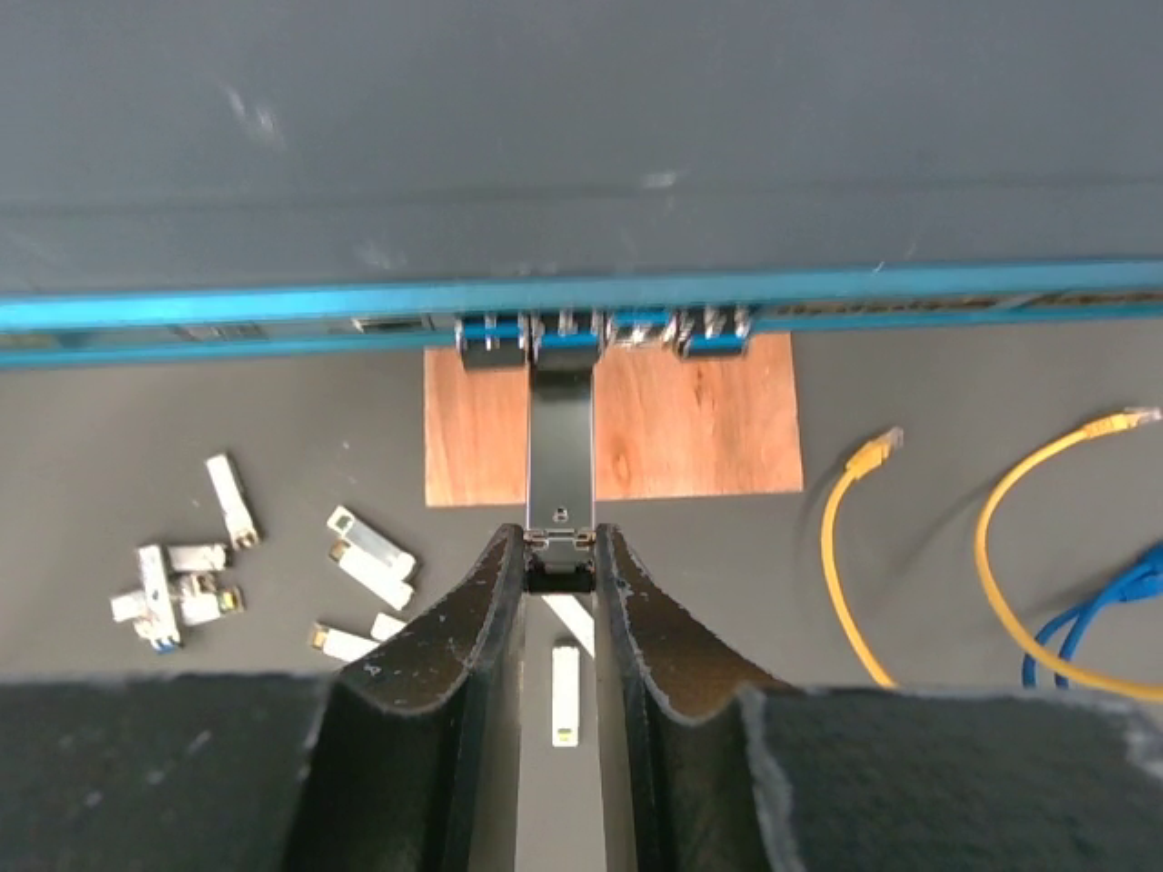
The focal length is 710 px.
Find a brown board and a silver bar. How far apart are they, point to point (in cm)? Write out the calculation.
Brown board: pixel (687, 427), depth ≈ 42.3 cm
Silver bar: pixel (240, 525), depth ≈ 40.5 cm
Gap across the image ≈ 26.4 cm
Depth gap = 42.3 − 40.5 = 1.8 cm
Straight-line distance = √(gap across the image² + depth gap²) = √(26.4² + 1.8²) = 26.5 cm
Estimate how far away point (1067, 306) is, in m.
0.17
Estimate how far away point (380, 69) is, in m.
0.13
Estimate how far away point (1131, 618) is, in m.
0.43
